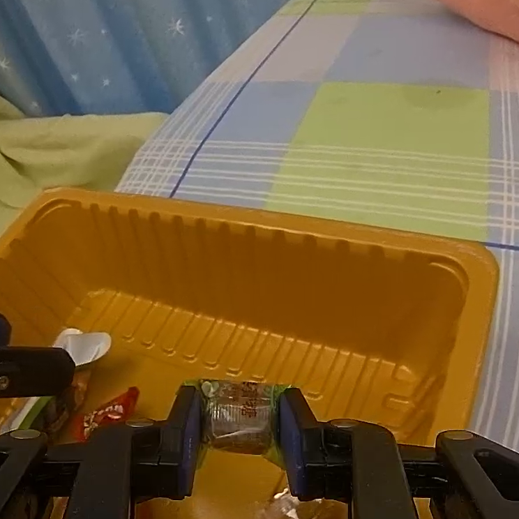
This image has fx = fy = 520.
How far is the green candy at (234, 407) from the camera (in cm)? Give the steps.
Actual span ≈ 2.0 cm
Edge pixels: (230, 451), (237, 381)
Apparent span = sqrt((237 - 230)^2 + (451 - 381)^2) = 70 px
Distance from the camera = focal length * actual span / apparent span = 520 * 2.0 / 70 = 14.9 cm
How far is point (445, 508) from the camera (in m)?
0.079
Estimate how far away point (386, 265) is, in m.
0.219
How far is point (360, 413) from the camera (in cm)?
23.6
